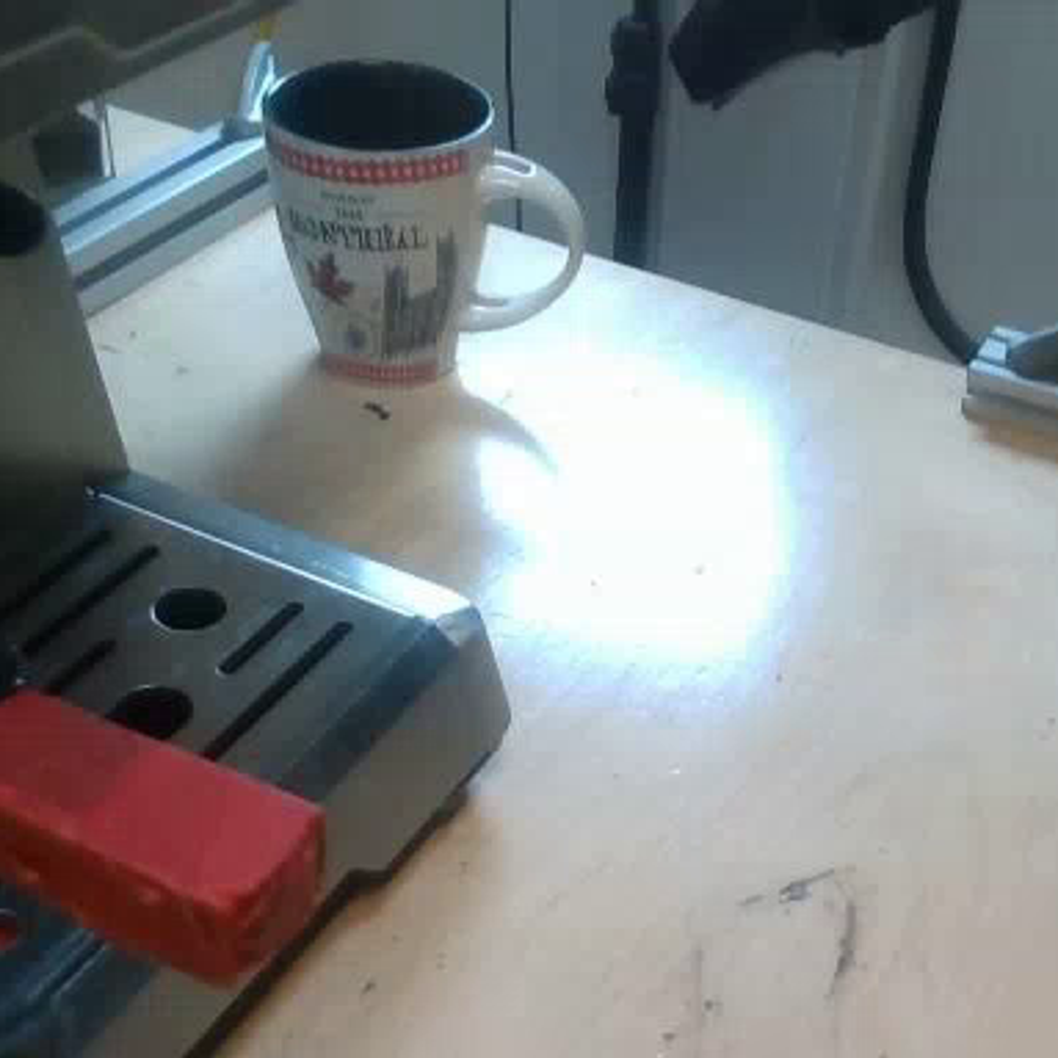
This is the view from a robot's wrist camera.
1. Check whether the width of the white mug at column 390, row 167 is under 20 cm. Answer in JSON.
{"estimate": true}
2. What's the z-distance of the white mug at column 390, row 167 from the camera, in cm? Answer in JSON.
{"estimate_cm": 57.9}
